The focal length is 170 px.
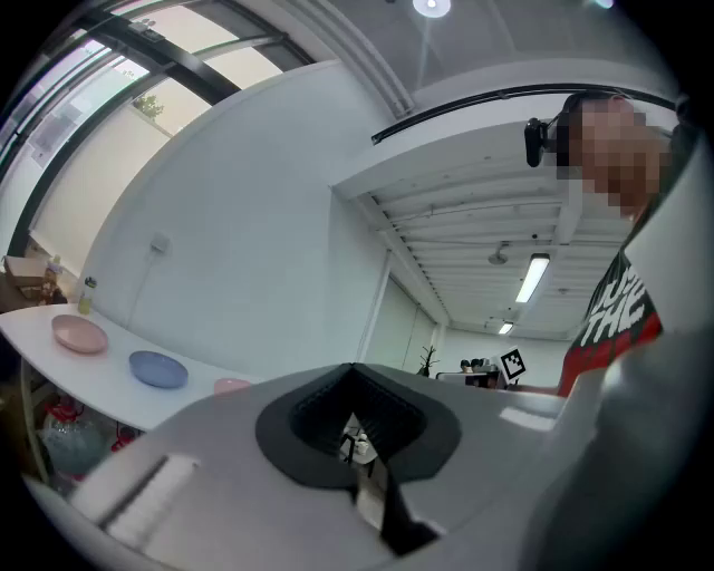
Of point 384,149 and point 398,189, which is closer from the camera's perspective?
point 384,149

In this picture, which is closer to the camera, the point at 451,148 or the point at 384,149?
the point at 451,148

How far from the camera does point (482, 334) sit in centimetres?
417.5

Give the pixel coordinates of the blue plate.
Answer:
(158, 369)

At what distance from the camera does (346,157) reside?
1637 mm

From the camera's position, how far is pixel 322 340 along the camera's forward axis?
147.0 centimetres

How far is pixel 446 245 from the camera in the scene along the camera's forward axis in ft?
7.110

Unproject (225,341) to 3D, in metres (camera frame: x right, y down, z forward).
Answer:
(-0.813, 0.370, 0.873)

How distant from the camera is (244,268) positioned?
974 mm

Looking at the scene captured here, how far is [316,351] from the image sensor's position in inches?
55.70

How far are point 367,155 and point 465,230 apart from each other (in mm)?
1415

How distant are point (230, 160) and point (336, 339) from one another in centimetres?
171.8

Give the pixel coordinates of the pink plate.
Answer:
(78, 332)

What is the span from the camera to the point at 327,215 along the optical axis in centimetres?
147.6

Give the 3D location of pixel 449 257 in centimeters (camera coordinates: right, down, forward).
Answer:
(143.2, -39.9, 236.7)

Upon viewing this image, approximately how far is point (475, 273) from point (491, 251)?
0.671 meters

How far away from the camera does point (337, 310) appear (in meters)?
1.606

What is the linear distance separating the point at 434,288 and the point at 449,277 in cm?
60.6

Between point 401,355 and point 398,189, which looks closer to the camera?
point 398,189
